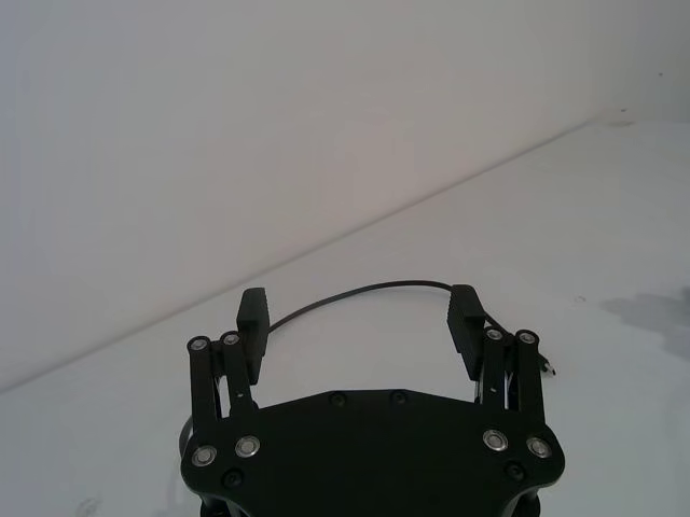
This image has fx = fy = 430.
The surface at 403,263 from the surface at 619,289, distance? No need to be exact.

19 cm

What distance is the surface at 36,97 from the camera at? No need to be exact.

32 cm

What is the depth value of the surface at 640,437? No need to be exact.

24 cm

